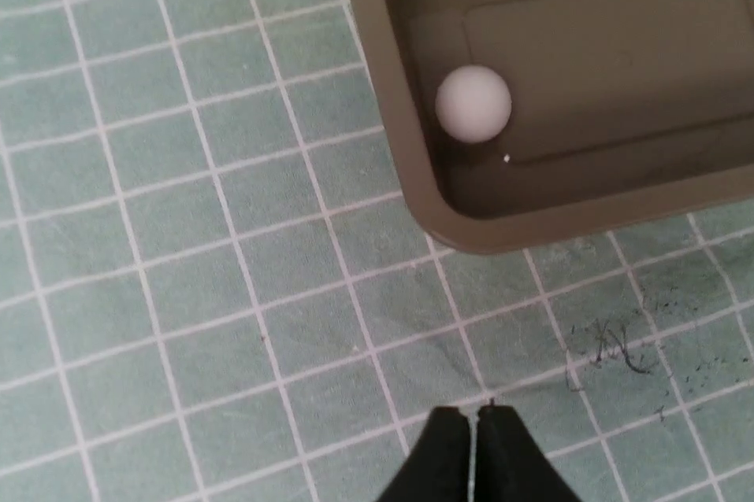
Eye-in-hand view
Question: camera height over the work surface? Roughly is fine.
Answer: approx. 364 mm

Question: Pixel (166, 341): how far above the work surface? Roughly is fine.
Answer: approx. 0 mm

